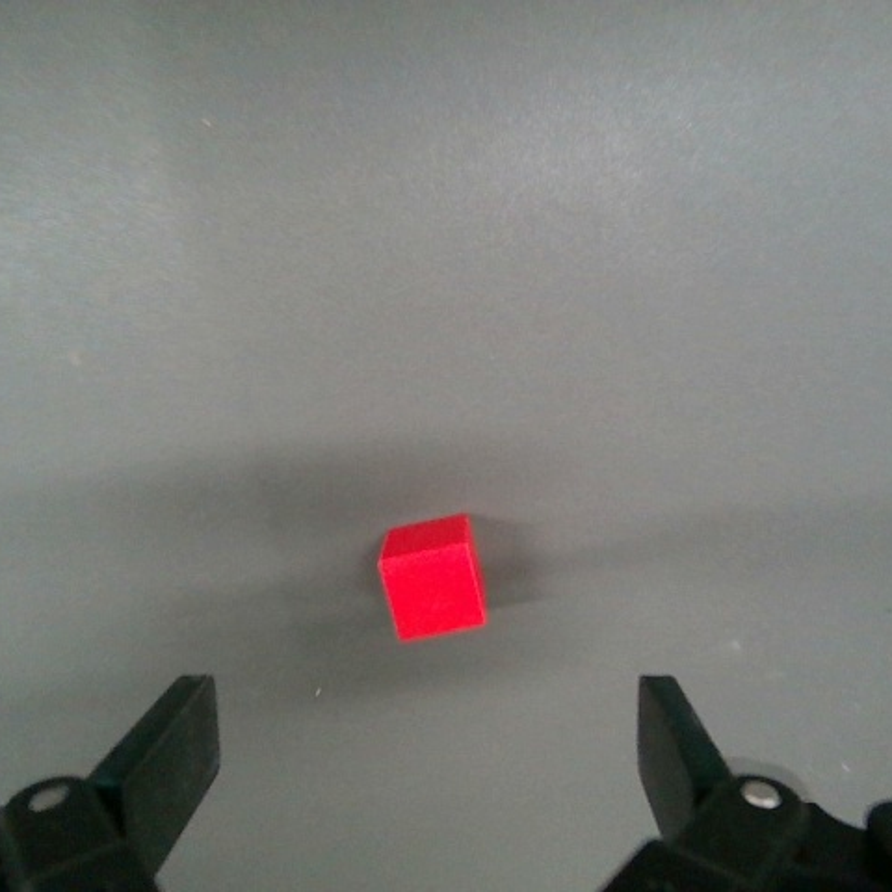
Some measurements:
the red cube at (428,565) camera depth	27 cm
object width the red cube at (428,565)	4 cm
